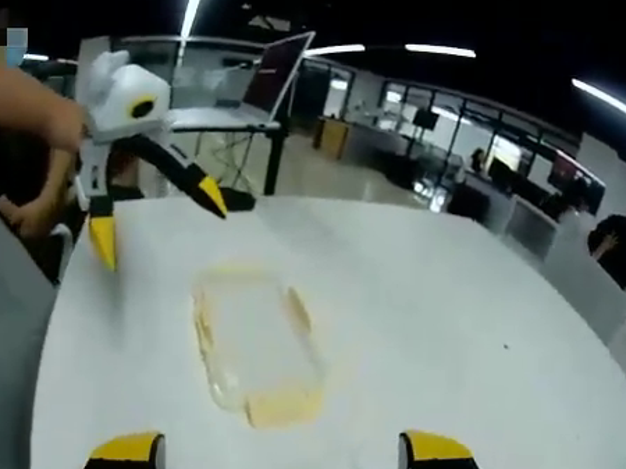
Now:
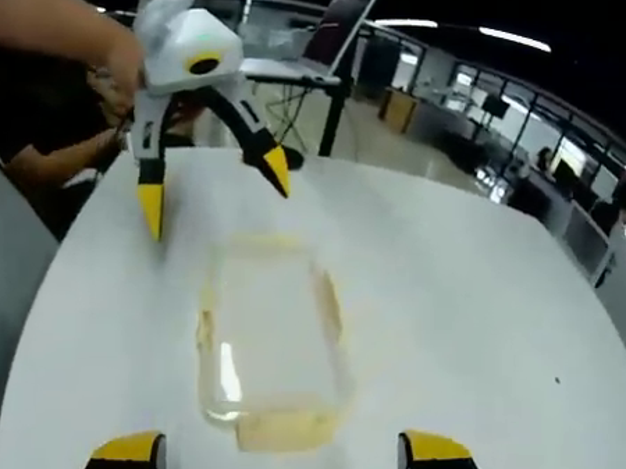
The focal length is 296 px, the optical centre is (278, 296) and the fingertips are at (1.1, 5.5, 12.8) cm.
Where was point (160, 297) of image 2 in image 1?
[158, 325]
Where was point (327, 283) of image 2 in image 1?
[295, 298]
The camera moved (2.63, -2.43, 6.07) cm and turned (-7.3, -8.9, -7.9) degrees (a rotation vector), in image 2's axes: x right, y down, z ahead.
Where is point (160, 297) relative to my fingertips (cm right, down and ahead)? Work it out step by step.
Same point in image 1: (158, 325)
Lens distortion: small
Corrected for the turn = (158, 325) rotated by (7.3, 8.9, 7.9) degrees = (209, 274)
Disparity in x = 209 − 160 = 49 px
Pixels from centre = 209 − 278 = -69 px
Depth = (focal length × move right − pixels from centre × move ahead) / disparity = (296 × 2.63 − (-69) × 6.07) / 49 = (778.48 − (-418.83)) / 49 = 1197.31 / 49 = 24.4 cm
Right of the camera ≈ -10.3 cm
Down from the camera ≈ 0.0 cm
Offset = (right, down, depth) − fingertips = (-10.3, 0.0, 24.4) − (1.1, 5.5, 12.8) = (-11.4, -5.5, 11.6) cm
Is that point where the fingertips would close? no
